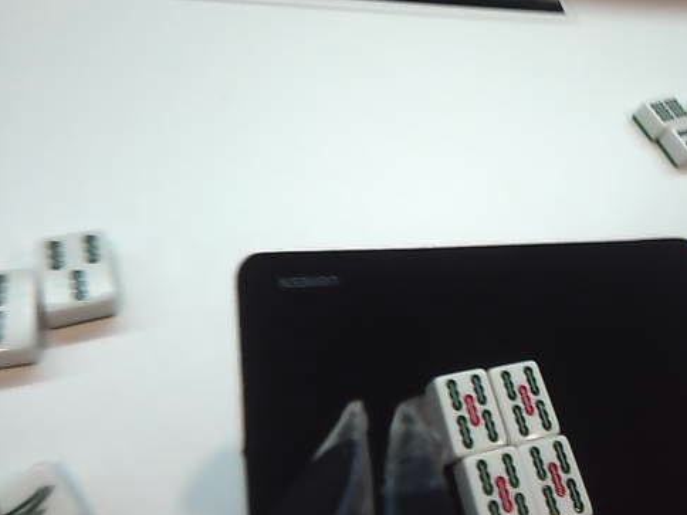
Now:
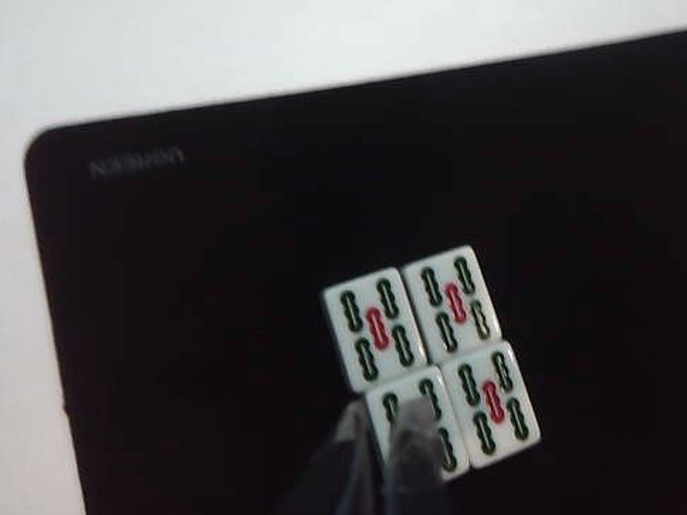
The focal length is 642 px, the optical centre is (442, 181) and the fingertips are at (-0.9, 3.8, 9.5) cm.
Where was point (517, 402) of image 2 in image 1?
[574, 482]
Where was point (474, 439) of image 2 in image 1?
[544, 505]
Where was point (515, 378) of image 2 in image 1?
[571, 463]
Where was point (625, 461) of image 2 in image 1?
out of view
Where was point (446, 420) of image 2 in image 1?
[522, 487]
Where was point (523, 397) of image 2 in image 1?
[578, 479]
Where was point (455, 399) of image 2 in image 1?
[528, 472]
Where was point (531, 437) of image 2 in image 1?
[585, 511]
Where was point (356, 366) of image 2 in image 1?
[458, 436]
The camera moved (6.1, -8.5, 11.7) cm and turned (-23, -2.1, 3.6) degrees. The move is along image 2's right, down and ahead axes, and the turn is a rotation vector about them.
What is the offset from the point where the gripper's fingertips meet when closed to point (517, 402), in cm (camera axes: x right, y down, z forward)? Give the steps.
In image 1: (574, 482)
Lens distortion: small
Corrected for the turn = (574, 482) rotated by (23, 2.1, -3.6) degrees = (595, 198)
Shift in y = 198 − 402 = -204 px
Pixels from centre = 198 − 181 = 17 px
Depth = (focal length × move down − pixels from centre × move ahead) / shift = (642 × (-8.5) − 17 × 11.7) / (-204) = (-5457 − 198.9) / (-204) = -5655.9 / (-204) = 27.7 cm
Right of the camera = (x − centre x) × depth / focal length = (517 − 442) × 27.7 / 642 = 3.2 cm
Down from the camera = (y − centre y) × depth / focal length = (402 − 181) × 27.7 / 642 = 9.5 cm
From the fingertips = (right, down, depth) − fingertips = (3.2, 9.5, 27.7) − (-0.9, 3.8, 9.5) = (4.1, 5.7, 18.2) cm
Is that point where the fingertips would close? no
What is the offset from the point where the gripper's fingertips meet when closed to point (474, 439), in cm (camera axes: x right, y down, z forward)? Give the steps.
In image 1: (544, 505)
Lens distortion: small
Corrected for the turn = (544, 505) rotated by (23, 2.1, -3.6) degrees = (567, 218)
Shift in y = 218 − 439 = -221 px
Pixels from centre = 218 − 181 = 37 px
Depth = (focal length × move down − pixels from centre × move ahead) / shift = (642 × (-8.5) − 37 × 11.7) / (-221) = (-5457 − 432.9) / (-221) = -5889.9 / (-221) = 26.7 cm
Right of the camera = (x − centre x) × depth / focal length = (474 − 442) × 26.7 / 642 = 1.3 cm
Down from the camera = (y − centre y) × depth / focal length = (439 − 181) × 26.7 / 642 = 10.7 cm
From the fingertips = (right, down, depth) − fingertips = (1.3, 10.7, 26.7) − (-0.9, 3.8, 9.5) = (2.2, 6.9, 17.2) cm
Is that point where the fingertips would close? no
